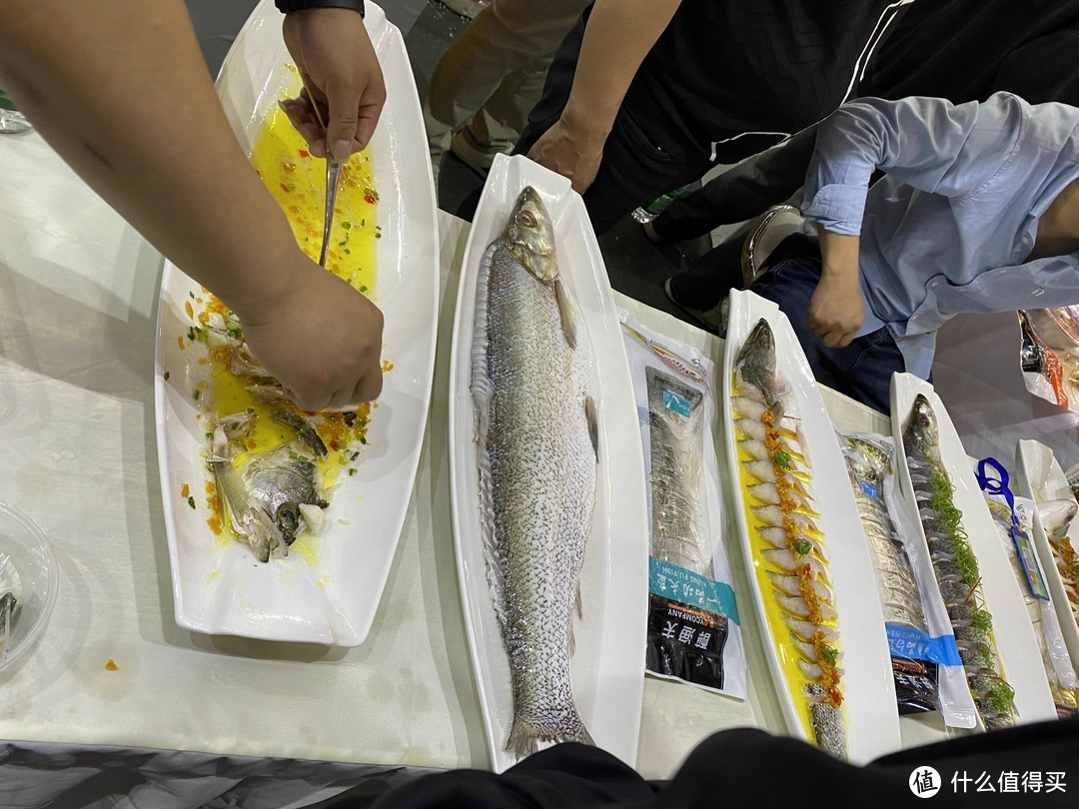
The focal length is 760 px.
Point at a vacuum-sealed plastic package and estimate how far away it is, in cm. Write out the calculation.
Pixel: (685, 519)
Edges: (659, 335), (704, 687)
Apparent size = √((704 - 659)² + (687 - 335)²) = 355 px
Real size ≈ 41.7 cm
Distance = focal length × real size / apparent size = 760 × 41.7 / 355 = 89.3 cm
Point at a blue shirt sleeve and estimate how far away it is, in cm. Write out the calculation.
Pixel: (907, 151)
Edges: (806, 179), (1026, 117)
Apparent size = √((1026 - 806)² + (179 - 117)²) = 229 px
Real size ≈ 36.8 cm
Distance = focal length × real size / apparent size = 760 × 36.8 / 229 = 122.1 cm
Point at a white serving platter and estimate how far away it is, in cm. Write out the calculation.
Pixel: (612, 500)
Edges: (527, 160), (600, 746)
Apparent size = √((600 - 527)² + (746 - 160)²) = 591 px
Real size ≈ 61.3 cm
Distance = focal length × real size / apparent size = 760 × 61.3 / 591 = 78.8 cm
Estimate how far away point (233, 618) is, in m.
0.585
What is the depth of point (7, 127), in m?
0.707
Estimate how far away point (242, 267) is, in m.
0.524
